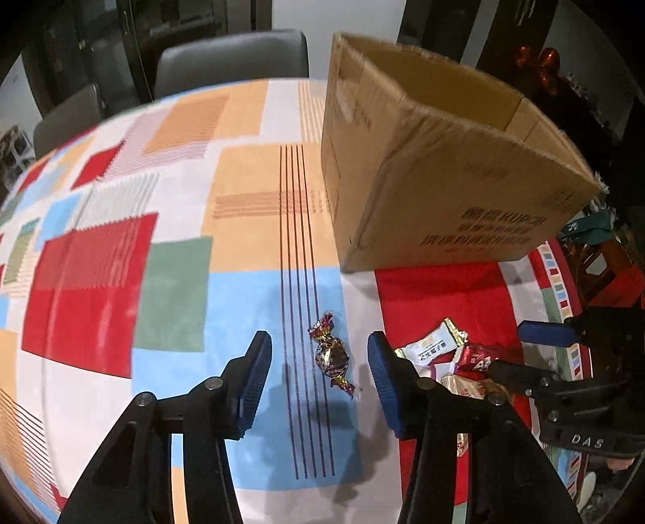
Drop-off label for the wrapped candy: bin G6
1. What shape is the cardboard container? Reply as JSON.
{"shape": "rectangular box"}
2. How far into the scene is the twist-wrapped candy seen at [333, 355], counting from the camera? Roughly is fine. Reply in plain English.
It's about 16 cm away.
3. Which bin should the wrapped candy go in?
The wrapped candy should go in bin G6.
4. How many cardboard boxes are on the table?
There is one cardboard box on the table.
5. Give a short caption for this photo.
Robot grippers reaching for wrapped candies
